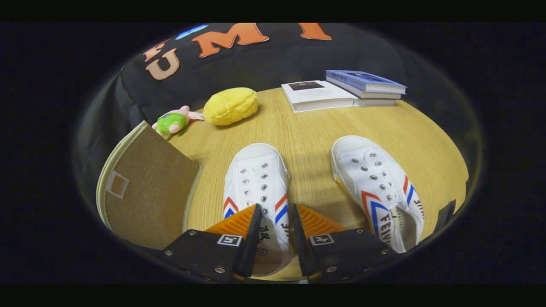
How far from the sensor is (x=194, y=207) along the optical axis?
0.187m

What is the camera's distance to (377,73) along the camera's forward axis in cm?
50.4

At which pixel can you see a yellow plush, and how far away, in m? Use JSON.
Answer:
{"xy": [230, 105], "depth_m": 0.287}

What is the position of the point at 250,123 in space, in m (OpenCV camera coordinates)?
(-0.065, -0.098, 0.324)

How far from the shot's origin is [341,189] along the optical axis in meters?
0.159

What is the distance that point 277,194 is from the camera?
0.462ft

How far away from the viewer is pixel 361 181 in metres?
0.127

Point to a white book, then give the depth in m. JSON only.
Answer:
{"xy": [315, 94], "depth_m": 0.314}

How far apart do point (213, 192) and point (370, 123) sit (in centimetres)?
33.0

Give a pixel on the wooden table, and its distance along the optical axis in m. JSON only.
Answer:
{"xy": [307, 128], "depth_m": 0.260}

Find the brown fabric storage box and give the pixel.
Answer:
(145, 192)

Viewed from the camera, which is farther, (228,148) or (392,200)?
(228,148)

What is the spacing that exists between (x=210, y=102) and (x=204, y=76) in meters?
0.484

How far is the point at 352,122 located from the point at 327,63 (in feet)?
1.867

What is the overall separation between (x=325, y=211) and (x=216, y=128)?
354 mm

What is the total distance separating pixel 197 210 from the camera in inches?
7.11

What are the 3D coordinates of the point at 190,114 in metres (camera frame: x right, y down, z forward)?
(-0.336, -0.198, 0.445)

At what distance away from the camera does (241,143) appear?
10.85 inches

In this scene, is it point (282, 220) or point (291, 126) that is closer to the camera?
point (282, 220)

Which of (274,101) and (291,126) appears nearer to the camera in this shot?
(291,126)

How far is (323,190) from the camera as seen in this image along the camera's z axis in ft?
0.535
